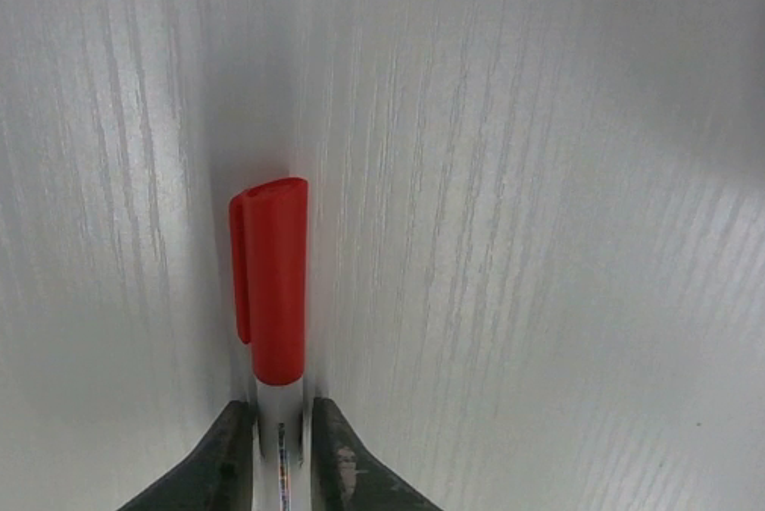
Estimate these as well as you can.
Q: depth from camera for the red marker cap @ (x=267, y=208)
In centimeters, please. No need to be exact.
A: 12 cm
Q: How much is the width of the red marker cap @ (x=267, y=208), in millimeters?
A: 14 mm
